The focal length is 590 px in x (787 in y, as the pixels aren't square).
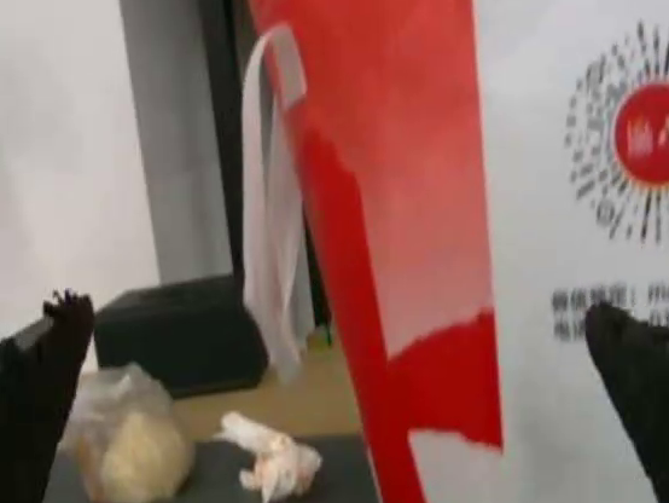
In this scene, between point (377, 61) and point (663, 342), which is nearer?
point (663, 342)

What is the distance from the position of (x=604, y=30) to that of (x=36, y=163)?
0.911 meters

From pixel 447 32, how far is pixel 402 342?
0.075 meters

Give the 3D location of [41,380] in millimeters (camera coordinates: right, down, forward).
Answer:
(-50, 16, 96)

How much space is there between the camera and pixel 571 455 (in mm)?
170

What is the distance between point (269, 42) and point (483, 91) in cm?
10.0

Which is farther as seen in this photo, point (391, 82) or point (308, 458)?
point (308, 458)

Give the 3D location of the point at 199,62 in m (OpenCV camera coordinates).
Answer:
(-0.244, -0.254, 1.067)

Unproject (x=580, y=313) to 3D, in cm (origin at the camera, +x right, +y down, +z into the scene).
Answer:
(6.8, 1.3, 16.8)

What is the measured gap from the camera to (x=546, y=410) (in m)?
0.172

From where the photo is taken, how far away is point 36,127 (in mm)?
890

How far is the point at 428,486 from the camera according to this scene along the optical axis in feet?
0.651

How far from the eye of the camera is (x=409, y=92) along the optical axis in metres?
0.191

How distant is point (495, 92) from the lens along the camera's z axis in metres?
0.171

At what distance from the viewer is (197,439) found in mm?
598

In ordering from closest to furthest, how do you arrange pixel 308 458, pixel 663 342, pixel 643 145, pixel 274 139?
pixel 663 342
pixel 643 145
pixel 274 139
pixel 308 458

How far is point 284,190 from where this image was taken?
25.7cm

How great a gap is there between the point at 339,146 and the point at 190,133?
0.840 m

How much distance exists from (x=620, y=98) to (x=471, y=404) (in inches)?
2.98

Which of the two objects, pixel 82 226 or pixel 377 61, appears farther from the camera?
pixel 82 226

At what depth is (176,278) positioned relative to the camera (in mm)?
923

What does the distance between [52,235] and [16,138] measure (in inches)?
4.93

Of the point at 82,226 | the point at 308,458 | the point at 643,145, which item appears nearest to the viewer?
the point at 643,145
